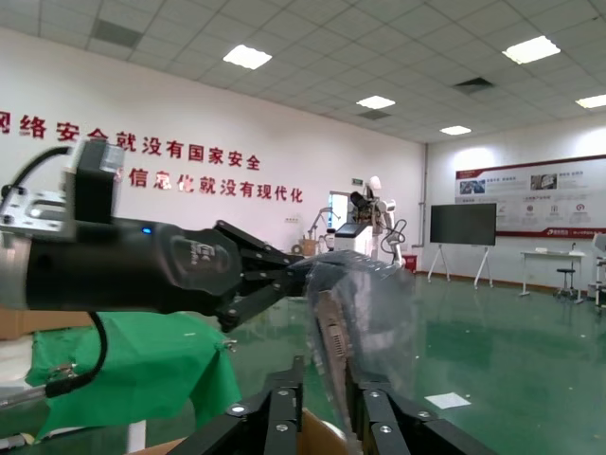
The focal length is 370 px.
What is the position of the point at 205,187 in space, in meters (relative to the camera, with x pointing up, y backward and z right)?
(0.691, -6.026, -1.609)

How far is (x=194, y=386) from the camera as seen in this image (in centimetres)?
102.7

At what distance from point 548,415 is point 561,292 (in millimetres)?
4581

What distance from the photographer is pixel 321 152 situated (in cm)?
707.3

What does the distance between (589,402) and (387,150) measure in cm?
608.9

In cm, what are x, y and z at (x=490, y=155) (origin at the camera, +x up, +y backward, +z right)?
(143.6, -716.7, 361.6)

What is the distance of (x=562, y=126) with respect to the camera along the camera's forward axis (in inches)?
252.54

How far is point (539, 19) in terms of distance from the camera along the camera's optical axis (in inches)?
148.04

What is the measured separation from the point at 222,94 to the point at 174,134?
105.0cm

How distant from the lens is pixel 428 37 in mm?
4207

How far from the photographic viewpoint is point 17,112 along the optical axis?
15.536 ft

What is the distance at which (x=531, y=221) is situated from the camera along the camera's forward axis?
21.837 feet

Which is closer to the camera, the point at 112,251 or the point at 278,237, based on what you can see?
the point at 112,251

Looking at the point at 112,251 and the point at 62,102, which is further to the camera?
the point at 62,102

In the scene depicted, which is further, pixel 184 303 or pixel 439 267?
pixel 439 267

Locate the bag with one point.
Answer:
(365, 303)

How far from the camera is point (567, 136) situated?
6351mm

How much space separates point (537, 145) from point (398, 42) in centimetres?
387.8
